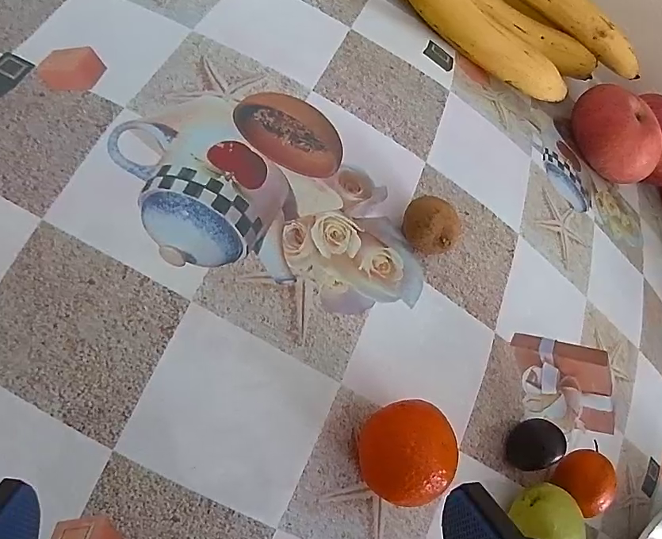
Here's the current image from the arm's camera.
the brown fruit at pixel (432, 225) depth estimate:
20.7 centimeters
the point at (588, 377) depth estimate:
25.5 centimeters
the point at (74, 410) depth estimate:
14.3 centimeters
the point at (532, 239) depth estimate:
26.4 centimeters
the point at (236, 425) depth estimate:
16.6 centimeters
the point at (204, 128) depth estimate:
20.0 centimeters
